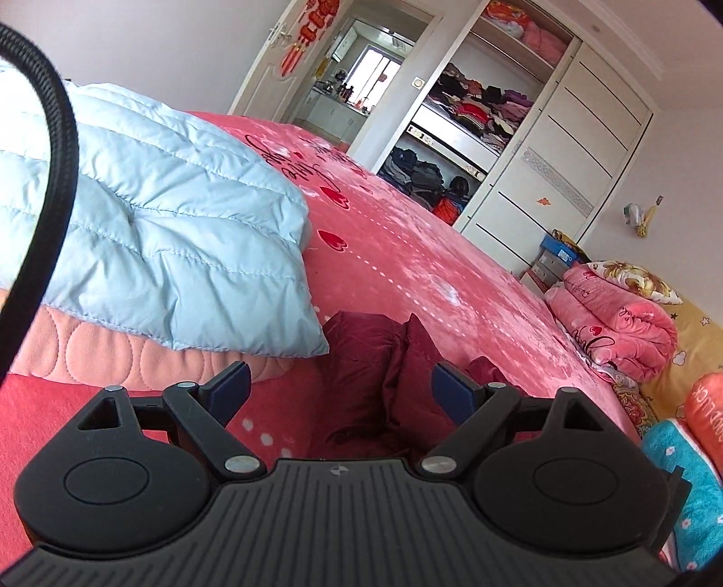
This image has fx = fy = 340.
What's the depth to the open wardrobe at pixel 469,113? Answer in a sentence.
That's 2.021 m.
Tell me the depth offset from the light blue quilt at pixel 149,217 to the pink bedspread at pixel 406,253. Tell me briefly.
0.487 m farther.
From the camera's viewpoint, is the spot at 547,423 closer in than the spot at 446,37? Yes or no?
Yes
in the picture how much farther away the spot at 378,141 is than the spot at 440,235
Tell me briefly.
Roughly 1.143 m farther from the camera.
Please identify which of the spot at 218,18 and the spot at 206,157 is nearest the camera. Answer in a sentence.
It looks like the spot at 206,157 is nearer.
Depth of the spot at 599,344 from the viewer? Answer in a sentence.
The camera is 0.877 m from the spot at 599,344.
Between the pink bedspread at pixel 406,253 and the open wardrobe at pixel 469,113, what's the distance? Tell me briefly.
Looks like 1.925 m.
